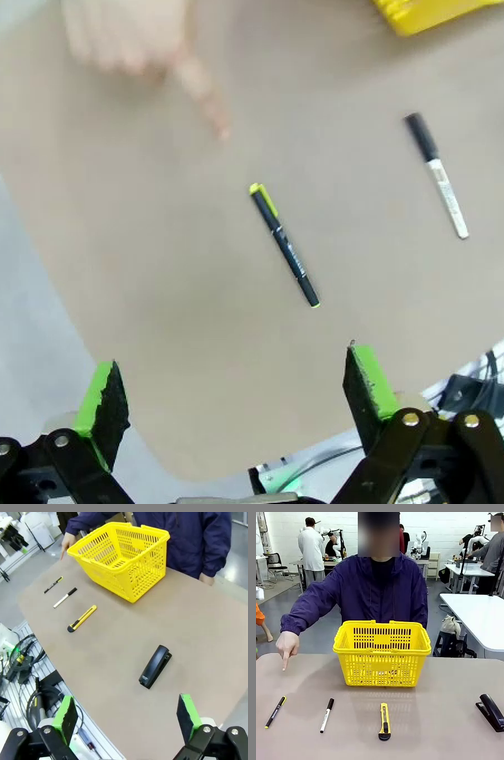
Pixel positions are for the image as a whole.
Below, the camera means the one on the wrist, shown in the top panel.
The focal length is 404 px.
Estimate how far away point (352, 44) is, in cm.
35.9
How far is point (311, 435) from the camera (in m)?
0.403
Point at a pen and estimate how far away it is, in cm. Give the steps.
Position in the image: (286, 244)
Edges: (253, 184), (318, 306)
Size in pixels = √((318 - 253)² + (306 - 184)²) = 138 px
Actual size ≈ 13.4 cm
Distance = focal length × actual size / size in pixels = 404 × 13.4 / 138 = 39.2 cm
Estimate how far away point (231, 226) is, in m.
0.389
